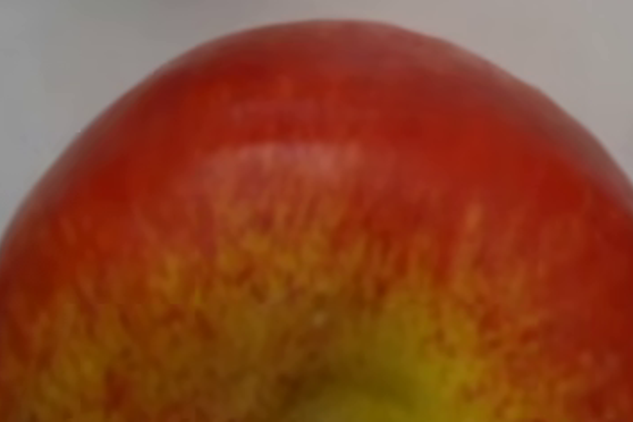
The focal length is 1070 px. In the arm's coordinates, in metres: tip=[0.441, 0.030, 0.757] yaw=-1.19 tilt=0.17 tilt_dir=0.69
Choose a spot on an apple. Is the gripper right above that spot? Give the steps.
Apple: at (328, 244)
Where the gripper would land: (346, 330)
Gap right in the image ≈ -0.002 m
Gap up in the image ≈ 0.020 m
Image right, in the arm's axes = (cos(yaw), sin(yaw)) = (cos(-1.19), sin(-1.19)) = (0.372, -0.928)
Image up, in the arm's axes = (-sin(yaw), cos(yaw)) = (0.928, 0.372)
Move = gap right × image right + gap up × image up = -0.002 × (0.372, -0.928) + 0.020 × (0.928, 0.372) = (0.018, 0.009) m
Goal = tip + move = (0.441, 0.030) + (0.018, 0.009) = (0.459, 0.039) m
Length of the move = √(0.018² + 0.009²) = 0.02012 m
Lined up (within 0.02 m)? 0.02012 ≥ 0.02, so no
